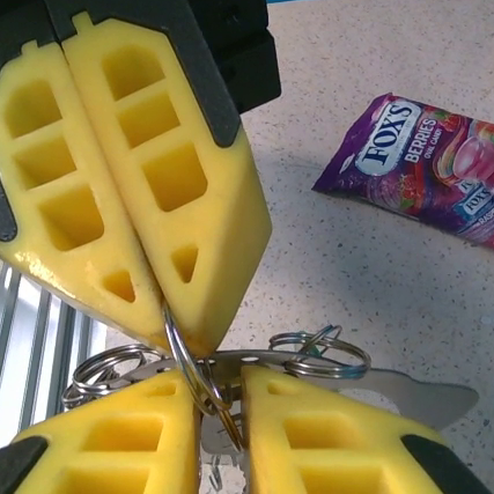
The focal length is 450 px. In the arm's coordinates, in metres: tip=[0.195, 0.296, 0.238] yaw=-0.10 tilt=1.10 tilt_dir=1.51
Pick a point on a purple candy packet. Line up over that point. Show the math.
Purple candy packet: at (458, 172)
Going straight down, the gripper lands at: (221, 389)
Offset right in the picture ≈ 0.182 m
Offset up in the picture ≈ 0.221 m
Picture right, in the arm's axes = (cos(yaw), sin(yaw)) = (cos(-0.10), sin(-0.10)) = (0.995, -0.100)
Picture up, in the arm's axes = (-sin(yaw), cos(yaw)) = (0.100, 0.995)
Move = offset right · picture right + offset up · picture up = 0.182 · (0.995, -0.100) + 0.221 · (0.100, 0.995) = (0.203, 0.202) m
Target = tip + move = (0.195, 0.296) + (0.203, 0.202) = (0.398, 0.498) m
Length of the move = √(0.203² + 0.202²) = 0.286 m
Lined up before the move (within 0.02 m)? 0.286 ≥ 0.02, so no
